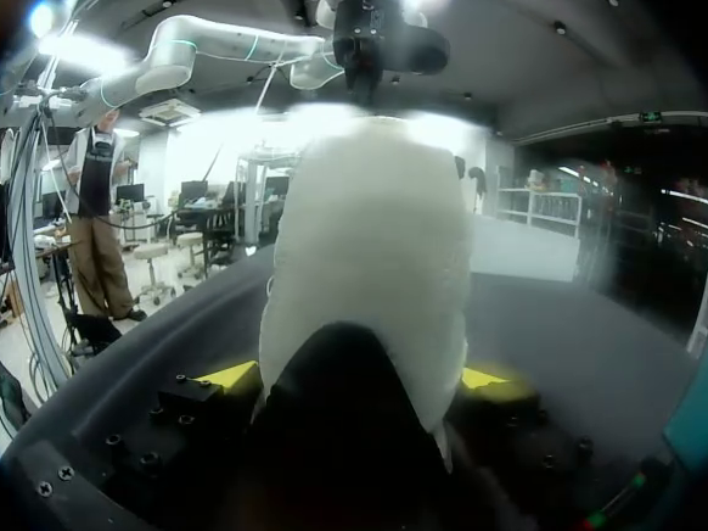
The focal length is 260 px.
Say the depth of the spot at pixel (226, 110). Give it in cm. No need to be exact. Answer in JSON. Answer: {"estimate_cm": 396}
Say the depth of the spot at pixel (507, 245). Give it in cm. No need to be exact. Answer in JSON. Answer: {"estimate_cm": 40}
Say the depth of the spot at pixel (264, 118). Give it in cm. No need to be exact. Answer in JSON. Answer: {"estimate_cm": 419}
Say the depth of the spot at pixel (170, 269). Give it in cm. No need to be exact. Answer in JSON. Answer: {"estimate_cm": 248}
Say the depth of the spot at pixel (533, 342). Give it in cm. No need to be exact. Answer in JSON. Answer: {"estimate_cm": 18}
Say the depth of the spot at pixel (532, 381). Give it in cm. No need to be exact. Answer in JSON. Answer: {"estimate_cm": 13}
